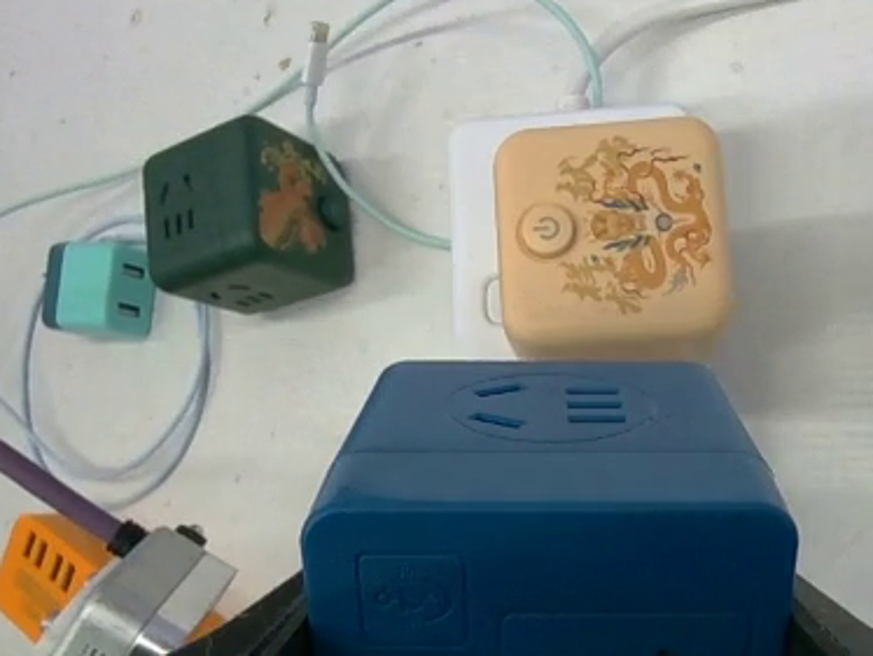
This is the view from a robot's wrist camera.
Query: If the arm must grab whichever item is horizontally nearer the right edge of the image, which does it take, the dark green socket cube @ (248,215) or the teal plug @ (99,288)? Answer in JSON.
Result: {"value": "the dark green socket cube"}
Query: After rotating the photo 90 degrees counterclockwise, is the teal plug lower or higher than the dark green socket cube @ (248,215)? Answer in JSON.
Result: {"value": "lower"}
